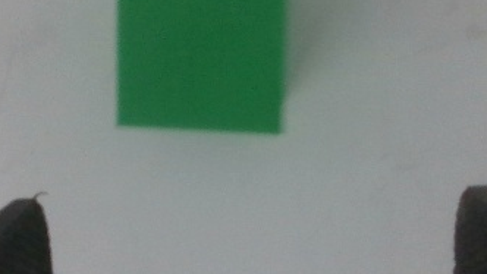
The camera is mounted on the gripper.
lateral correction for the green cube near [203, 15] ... Left.
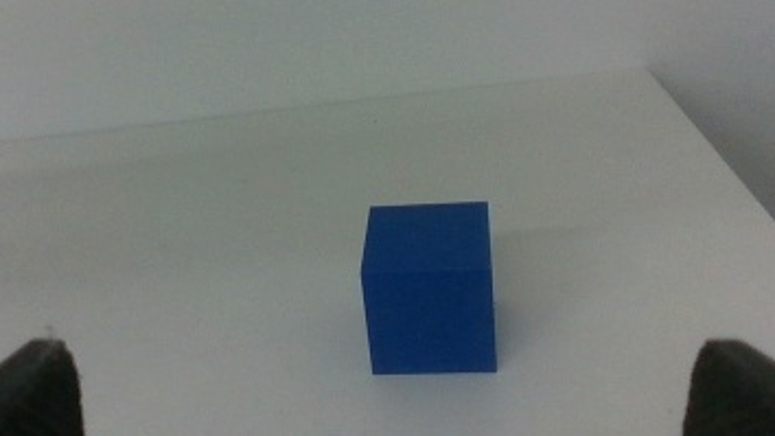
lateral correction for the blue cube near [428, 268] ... Right.
